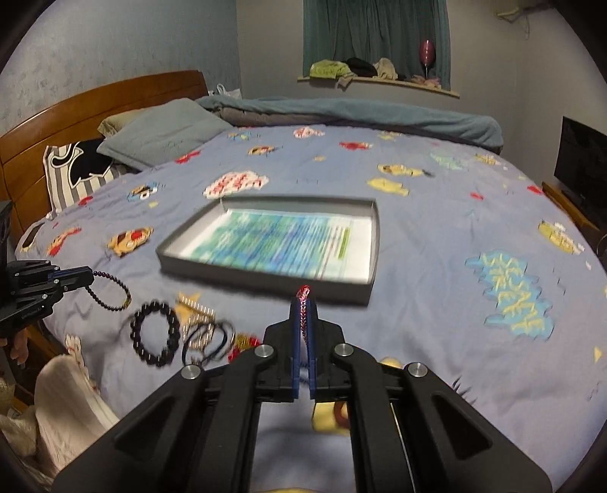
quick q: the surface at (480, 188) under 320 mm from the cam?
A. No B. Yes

A.

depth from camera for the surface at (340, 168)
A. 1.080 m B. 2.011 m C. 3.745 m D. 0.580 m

D.

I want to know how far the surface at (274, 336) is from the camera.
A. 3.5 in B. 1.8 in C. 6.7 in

A.

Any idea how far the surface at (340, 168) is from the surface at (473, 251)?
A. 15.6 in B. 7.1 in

A.

